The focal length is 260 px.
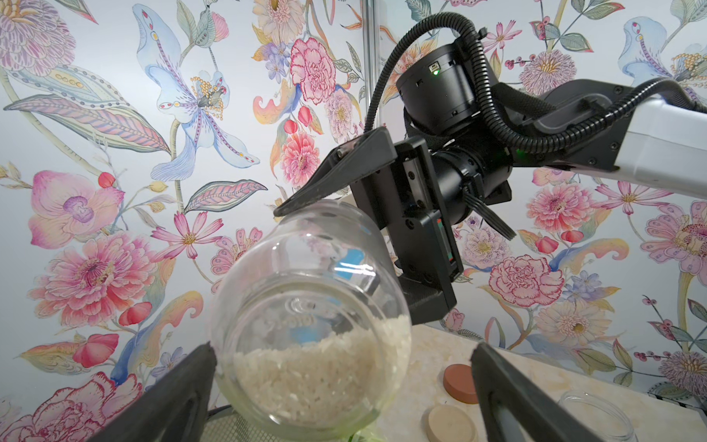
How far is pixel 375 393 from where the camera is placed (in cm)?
9.7

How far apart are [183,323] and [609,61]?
93.3 centimetres

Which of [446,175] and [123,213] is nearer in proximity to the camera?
[446,175]

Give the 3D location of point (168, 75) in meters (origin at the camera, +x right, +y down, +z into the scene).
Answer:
(-0.287, -0.211, 0.386)

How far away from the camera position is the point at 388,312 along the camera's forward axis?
0.327 feet

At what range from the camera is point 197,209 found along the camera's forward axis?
434 mm

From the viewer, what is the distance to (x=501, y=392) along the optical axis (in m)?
0.082

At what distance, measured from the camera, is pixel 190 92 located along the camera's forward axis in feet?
1.357

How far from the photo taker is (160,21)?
0.374m

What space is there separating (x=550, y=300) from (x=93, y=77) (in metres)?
0.969

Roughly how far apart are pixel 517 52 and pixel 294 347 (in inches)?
30.94

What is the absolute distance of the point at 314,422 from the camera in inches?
3.84

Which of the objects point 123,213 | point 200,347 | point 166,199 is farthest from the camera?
point 166,199

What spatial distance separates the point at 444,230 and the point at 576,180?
0.625 meters

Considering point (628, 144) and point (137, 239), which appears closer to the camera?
point (628, 144)

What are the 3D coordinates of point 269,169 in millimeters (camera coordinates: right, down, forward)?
(-181, -103, 549)

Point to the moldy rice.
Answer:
(317, 376)

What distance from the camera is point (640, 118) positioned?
0.563 ft
